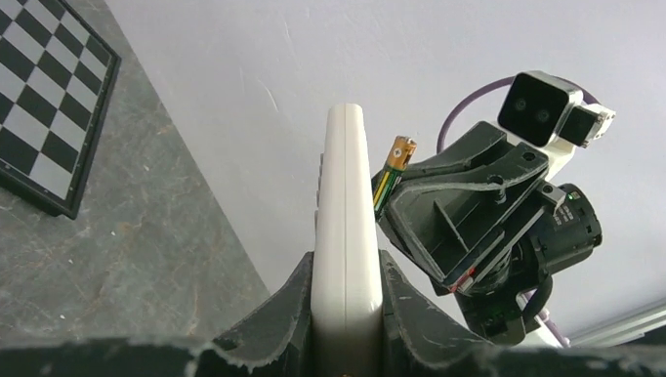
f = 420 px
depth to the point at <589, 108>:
265 mm
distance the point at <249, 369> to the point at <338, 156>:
106 mm
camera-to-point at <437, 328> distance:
79 mm
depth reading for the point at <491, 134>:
268 mm
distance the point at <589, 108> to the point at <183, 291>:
493 mm
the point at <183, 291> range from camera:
549 mm
